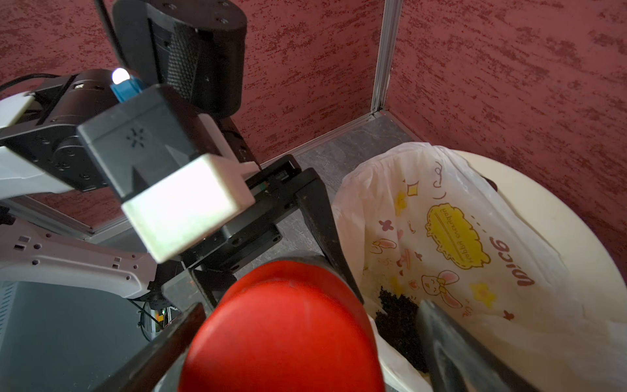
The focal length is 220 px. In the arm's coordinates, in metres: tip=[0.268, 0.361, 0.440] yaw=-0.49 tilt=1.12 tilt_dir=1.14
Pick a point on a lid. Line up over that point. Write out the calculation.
Lid: at (281, 332)
Where the gripper would land: (311, 317)
Offset right in the picture ≈ -0.005 m
Offset up in the picture ≈ -0.010 m
Picture right, in the arm's axes = (cos(yaw), sin(yaw)) = (cos(-0.49), sin(-0.49)) = (0.882, -0.471)
Picture up, in the arm's axes = (-sin(yaw), cos(yaw)) = (0.471, 0.882)
Move = offset right × picture right + offset up × picture up = -0.005 × (0.882, -0.471) + (-0.010) × (0.471, 0.882) = (-0.009, -0.006) m
Target = tip + move = (0.268, 0.361) + (-0.009, -0.006) = (0.259, 0.355) m
Length of the move = √((-0.009)² + (-0.006)²) = 0.011 m
Lined up already (within 0.02 m)? 0.011 < 0.02, so yes
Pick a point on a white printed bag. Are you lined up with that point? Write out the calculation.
White printed bag: at (441, 221)
Where the gripper would land: (311, 317)
Offset right in the picture ≈ 0.173 m
Offset up in the picture ≈ 0.150 m
Picture right, in the arm's axes = (cos(yaw), sin(yaw)) = (cos(-0.49), sin(-0.49)) = (0.882, -0.471)
Picture up, in the arm's axes = (-sin(yaw), cos(yaw)) = (0.471, 0.882)
Move = offset right × picture right + offset up × picture up = 0.173 × (0.882, -0.471) + 0.150 × (0.471, 0.882) = (0.223, 0.051) m
Target = tip + move = (0.268, 0.361) + (0.223, 0.051) = (0.491, 0.412) m
Length of the move = √(0.223² + 0.051²) = 0.229 m
Lined up (within 0.02 m)? 0.229 ≥ 0.02, so no
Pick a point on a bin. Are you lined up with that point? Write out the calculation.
Bin: at (559, 221)
Where the gripper would land: (311, 317)
Offset right in the picture ≈ 0.256 m
Offset up in the picture ≈ 0.105 m
Picture right, in the arm's axes = (cos(yaw), sin(yaw)) = (cos(-0.49), sin(-0.49)) = (0.882, -0.471)
Picture up, in the arm's axes = (-sin(yaw), cos(yaw)) = (0.471, 0.882)
Move = offset right × picture right + offset up × picture up = 0.256 × (0.882, -0.471) + 0.105 × (0.471, 0.882) = (0.275, -0.028) m
Target = tip + move = (0.268, 0.361) + (0.275, -0.028) = (0.543, 0.333) m
Length of the move = √(0.275² + (-0.028)²) = 0.276 m
Lined up (within 0.02 m)? 0.276 ≥ 0.02, so no
